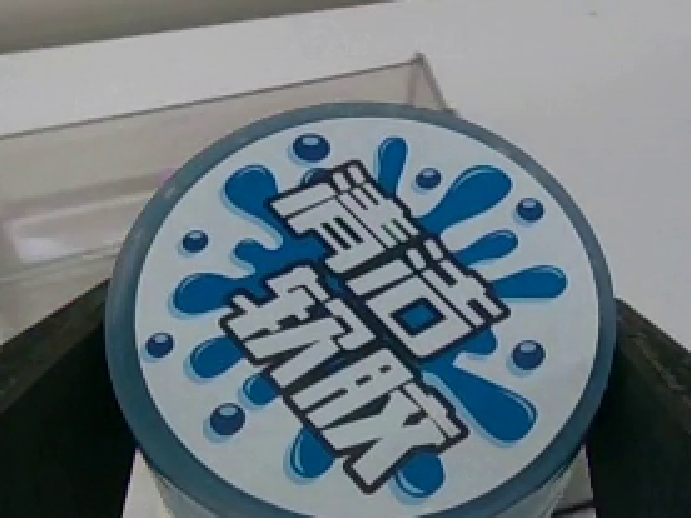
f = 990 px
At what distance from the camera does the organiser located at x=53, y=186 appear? 50.2 centimeters
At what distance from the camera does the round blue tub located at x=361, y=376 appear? 11.2 centimeters
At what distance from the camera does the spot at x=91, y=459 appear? 12.4 centimeters
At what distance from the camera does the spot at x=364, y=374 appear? 11.2 centimeters
